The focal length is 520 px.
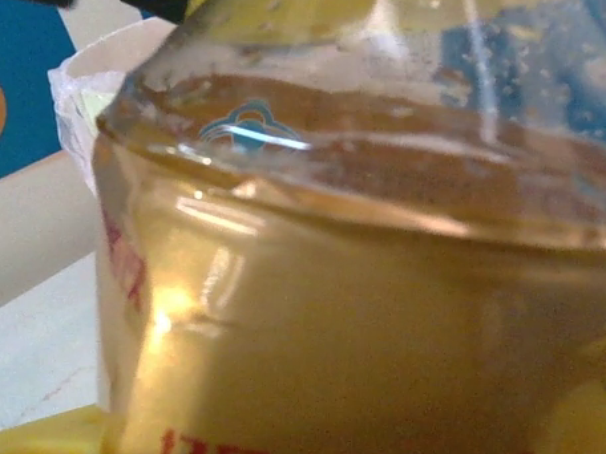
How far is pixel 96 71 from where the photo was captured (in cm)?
47.2

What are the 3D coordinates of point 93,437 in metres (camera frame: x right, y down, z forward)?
(-0.029, 0.029, 0.074)

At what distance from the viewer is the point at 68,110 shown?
1.354 feet

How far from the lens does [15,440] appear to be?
73 millimetres

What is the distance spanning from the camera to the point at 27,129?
2.296 feet

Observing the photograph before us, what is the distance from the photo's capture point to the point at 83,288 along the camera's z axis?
27.00 inches

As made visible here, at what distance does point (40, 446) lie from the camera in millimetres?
72

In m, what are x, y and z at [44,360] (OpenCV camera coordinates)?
(-0.286, 0.148, 0.593)

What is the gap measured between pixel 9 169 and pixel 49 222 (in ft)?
0.307

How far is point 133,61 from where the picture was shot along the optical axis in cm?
51.8

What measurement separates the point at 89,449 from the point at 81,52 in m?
0.466

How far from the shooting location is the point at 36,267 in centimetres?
76.6

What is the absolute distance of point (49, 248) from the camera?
77.1 cm

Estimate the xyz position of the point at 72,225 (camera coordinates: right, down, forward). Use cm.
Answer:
(-33.7, -0.3, 78.3)
